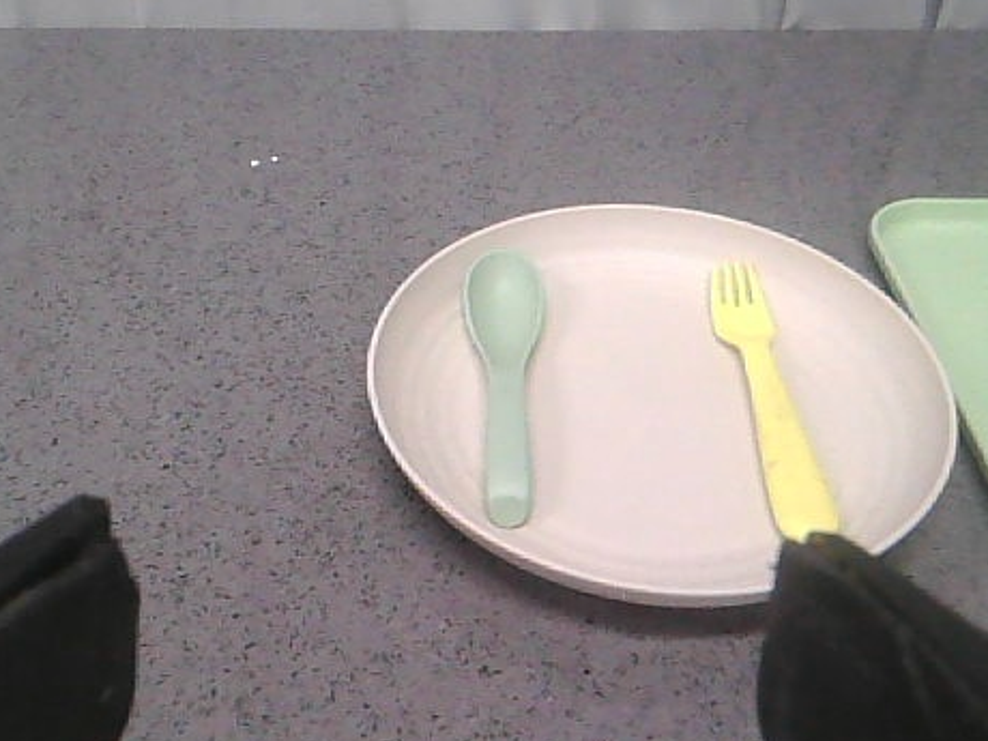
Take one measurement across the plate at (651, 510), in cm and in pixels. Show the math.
True span ≈ 21.8 cm
Edges: (370, 404), (952, 404)
Span in the image = 952 - 370 = 582 px
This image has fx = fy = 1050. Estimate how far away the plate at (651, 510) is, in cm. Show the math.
Depth = focal length × true span / span in the image = 1050 × 21.8 / 582 = 39.3 cm
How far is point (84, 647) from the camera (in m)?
0.095
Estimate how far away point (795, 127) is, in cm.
62.2
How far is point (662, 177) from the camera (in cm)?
58.1
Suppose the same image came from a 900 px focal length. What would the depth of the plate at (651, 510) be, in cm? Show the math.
Depth = focal length × true span / span in the image = 900 × 21.8 / 582 = 33.7 cm
